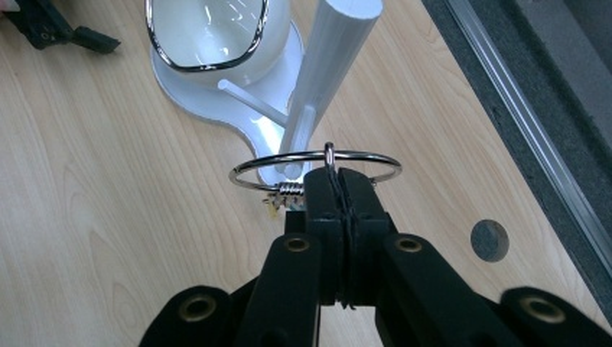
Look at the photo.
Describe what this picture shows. A black gripper holds a shiny metal ring over a light wood-grain surface, with a white stand and a white rounded object with a shiny rim beyond it.
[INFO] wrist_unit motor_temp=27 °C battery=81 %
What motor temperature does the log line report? The log line reports a motor temperature of 27 °C.
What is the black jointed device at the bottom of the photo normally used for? Gripping and picking up objects
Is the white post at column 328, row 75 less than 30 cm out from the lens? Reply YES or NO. YES.
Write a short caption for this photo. Black gripper holding a metal ring
